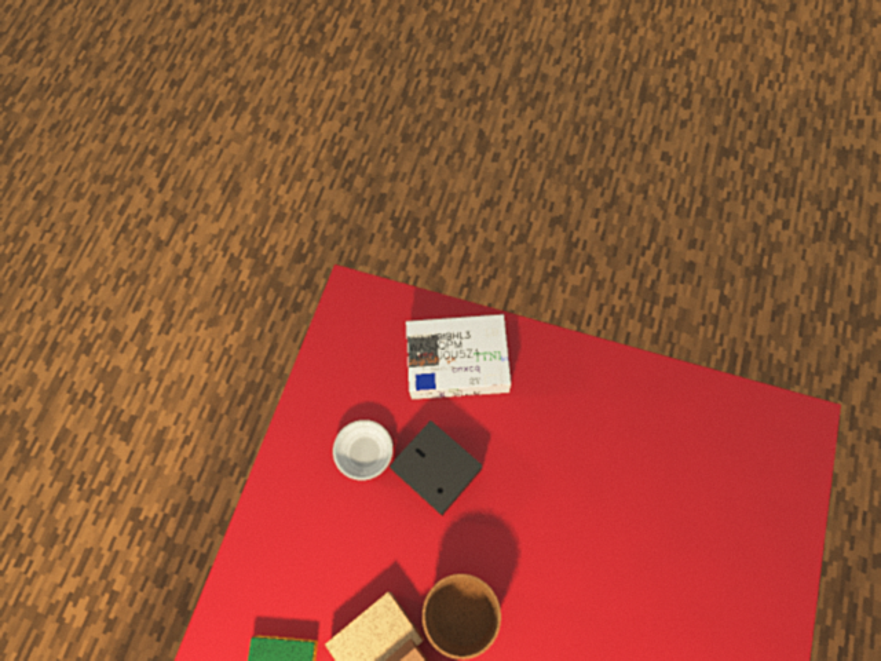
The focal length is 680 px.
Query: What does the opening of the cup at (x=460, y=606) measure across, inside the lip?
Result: 0.094 m
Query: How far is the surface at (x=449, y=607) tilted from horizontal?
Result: 0°
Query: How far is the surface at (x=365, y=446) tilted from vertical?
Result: 90°
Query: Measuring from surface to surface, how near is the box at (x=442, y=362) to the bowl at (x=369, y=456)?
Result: 0.063 m
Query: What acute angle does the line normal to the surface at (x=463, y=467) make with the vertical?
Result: 0°
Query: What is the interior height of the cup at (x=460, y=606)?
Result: 0.069 m
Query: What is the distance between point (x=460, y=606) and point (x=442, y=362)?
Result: 0.339 m
